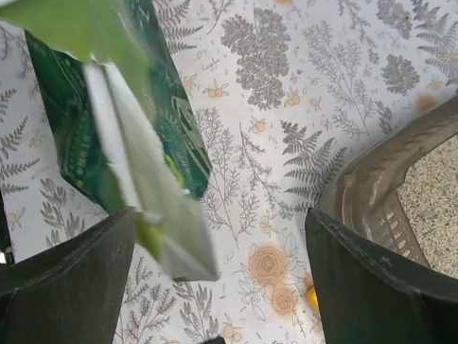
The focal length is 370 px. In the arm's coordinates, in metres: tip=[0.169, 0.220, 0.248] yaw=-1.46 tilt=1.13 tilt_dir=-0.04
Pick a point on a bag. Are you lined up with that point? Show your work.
Bag: at (162, 230)
Going straight down, the gripper lands at: (153, 239)
Error right in the image ≈ -0.020 m (measured parallel to the ground, though from here the point appears right of the landing spot)
Error up in the image ≈ -0.005 m (measured parallel to the ground, though from here the point appears above the landing spot)
Image right, in the arm's axes = (cos(yaw), sin(yaw)) = (cos(-1.46), sin(-1.46)) = (0.111, -0.994)
Image up, in the arm's axes = (-sin(yaw), cos(yaw)) = (0.994, 0.111)
Move = error right × image right + error up × image up = -0.020 × (0.111, -0.994) + (-0.005) × (0.994, 0.111) = (-0.007, 0.019) m
Goal = tip + move = (0.169, 0.220) + (-0.007, 0.019) = (0.162, 0.239) m
Distance to move = √((-0.007)² + 0.019²) = 0.02025 m
Lined up (within 0.02 m)? 0.02025 ≥ 0.02, so no
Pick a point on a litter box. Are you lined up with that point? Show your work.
Litter box: at (364, 192)
Going straight down, the gripper lands at: (153, 239)
Error right in the image ≈ 0.184 m
Error up in the image ≈ 0.041 m
Image right, in the arm's axes = (cos(yaw), sin(yaw)) = (cos(-1.46), sin(-1.46)) = (0.111, -0.994)
Image up, in the arm's axes = (-sin(yaw), cos(yaw)) = (0.994, 0.111)
Move = error right × image right + error up × image up = 0.184 × (0.111, -0.994) + 0.041 × (0.994, 0.111) = (0.061, -0.178) m
Goal = tip + move = (0.169, 0.220) + (0.061, -0.178) = (0.230, 0.042) m
Distance to move = √(0.061² + (-0.178)²) = 0.188 m
Lined up (within 0.02 m)? 0.188 ≥ 0.02, so no
